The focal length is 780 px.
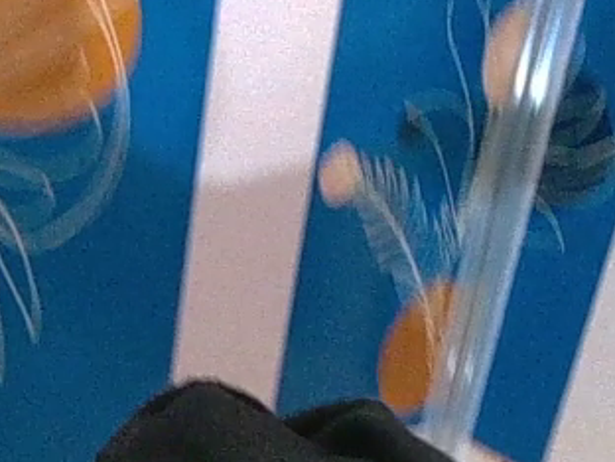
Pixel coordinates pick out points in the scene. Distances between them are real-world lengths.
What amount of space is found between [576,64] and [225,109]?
407 millimetres

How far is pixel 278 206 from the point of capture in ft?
2.286

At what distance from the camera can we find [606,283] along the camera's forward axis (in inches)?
32.57

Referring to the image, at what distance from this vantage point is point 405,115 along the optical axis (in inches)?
30.48

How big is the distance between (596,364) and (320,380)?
28.6 cm

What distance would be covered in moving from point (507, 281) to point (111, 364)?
47.9 cm

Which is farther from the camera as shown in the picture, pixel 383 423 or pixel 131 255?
pixel 131 255

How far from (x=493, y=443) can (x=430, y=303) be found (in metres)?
0.189

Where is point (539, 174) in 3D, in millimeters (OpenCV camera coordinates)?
(246, -58, 881)

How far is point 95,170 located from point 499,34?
0.464 m

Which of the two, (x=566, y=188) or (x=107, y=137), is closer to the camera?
(x=107, y=137)

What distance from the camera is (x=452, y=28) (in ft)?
2.574

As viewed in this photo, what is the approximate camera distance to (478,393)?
93.3 cm

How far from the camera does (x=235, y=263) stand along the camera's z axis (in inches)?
26.79

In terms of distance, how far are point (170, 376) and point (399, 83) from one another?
0.344 meters

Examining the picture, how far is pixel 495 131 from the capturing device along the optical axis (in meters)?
0.874

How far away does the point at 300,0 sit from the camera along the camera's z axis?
65.5cm

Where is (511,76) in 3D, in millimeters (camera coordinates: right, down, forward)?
(211, -160, 866)

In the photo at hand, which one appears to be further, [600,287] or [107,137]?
[600,287]

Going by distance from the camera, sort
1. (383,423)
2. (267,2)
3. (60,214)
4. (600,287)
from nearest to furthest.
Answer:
1. (383,423)
2. (60,214)
3. (267,2)
4. (600,287)

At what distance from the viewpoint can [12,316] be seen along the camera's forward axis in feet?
1.806

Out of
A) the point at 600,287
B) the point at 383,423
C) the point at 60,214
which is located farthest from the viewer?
the point at 600,287

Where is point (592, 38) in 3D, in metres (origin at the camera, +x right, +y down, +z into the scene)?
(0.281, -0.189, 0.836)
